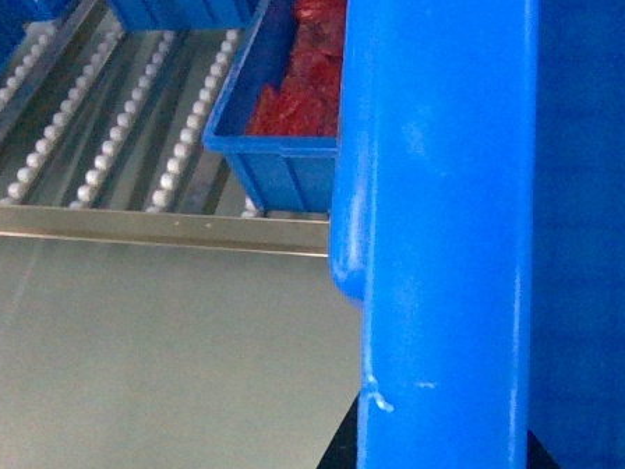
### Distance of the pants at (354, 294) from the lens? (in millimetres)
Not in view.

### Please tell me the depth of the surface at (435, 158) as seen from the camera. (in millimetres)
62 millimeters.

